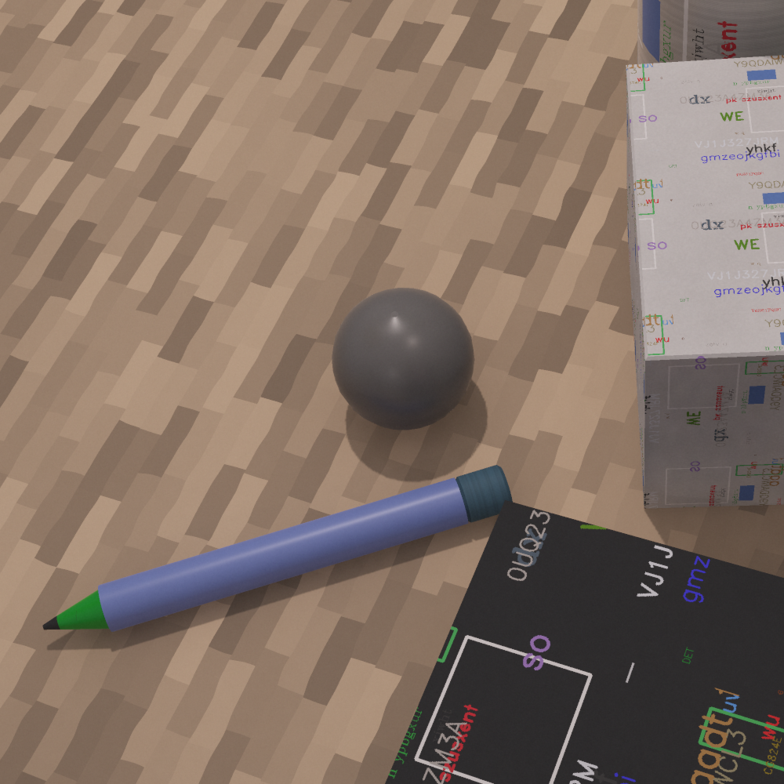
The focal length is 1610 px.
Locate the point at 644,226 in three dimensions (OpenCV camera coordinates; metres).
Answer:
(0.072, -0.047, 0.460)

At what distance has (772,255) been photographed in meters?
0.448

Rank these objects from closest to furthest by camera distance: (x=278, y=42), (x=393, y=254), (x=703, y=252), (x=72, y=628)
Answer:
1. (x=703, y=252)
2. (x=72, y=628)
3. (x=393, y=254)
4. (x=278, y=42)

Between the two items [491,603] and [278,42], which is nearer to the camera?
[491,603]

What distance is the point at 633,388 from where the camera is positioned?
52.2 centimetres

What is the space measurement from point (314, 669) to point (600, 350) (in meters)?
0.144

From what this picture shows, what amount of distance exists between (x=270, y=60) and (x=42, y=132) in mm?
94

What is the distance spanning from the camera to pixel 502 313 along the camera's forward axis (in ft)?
1.794

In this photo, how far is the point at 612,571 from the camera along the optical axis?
18.00 inches

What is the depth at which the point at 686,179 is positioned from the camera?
469 mm

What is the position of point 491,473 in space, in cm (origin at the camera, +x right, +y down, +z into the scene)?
(3.1, 2.5, 49.2)

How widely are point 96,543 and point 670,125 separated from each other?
0.726 ft

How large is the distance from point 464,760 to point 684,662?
6.6 centimetres

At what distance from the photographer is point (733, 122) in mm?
480

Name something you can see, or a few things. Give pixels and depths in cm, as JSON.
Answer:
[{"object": "ball", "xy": [403, 358], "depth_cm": 48.9}]

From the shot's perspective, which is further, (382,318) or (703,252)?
(382,318)

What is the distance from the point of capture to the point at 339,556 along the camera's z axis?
48.8 centimetres

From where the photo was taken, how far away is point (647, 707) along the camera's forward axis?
432 mm
